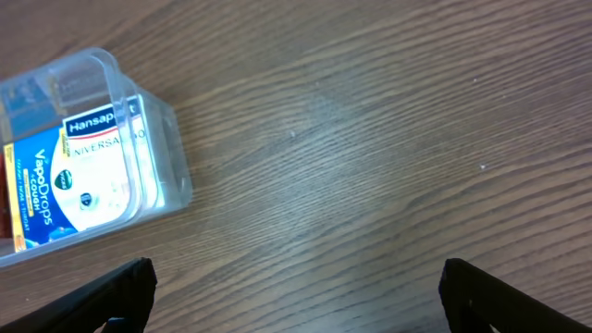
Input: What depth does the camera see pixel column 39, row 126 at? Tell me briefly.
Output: 11.6 in or so.
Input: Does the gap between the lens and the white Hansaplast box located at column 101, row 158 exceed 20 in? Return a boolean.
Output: false
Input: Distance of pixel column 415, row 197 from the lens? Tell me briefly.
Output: 10.4 in, roughly.
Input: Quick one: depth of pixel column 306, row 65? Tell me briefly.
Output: Maybe 11.5 in.
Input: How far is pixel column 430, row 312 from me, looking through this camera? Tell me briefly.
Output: Estimated at 10.0 in.
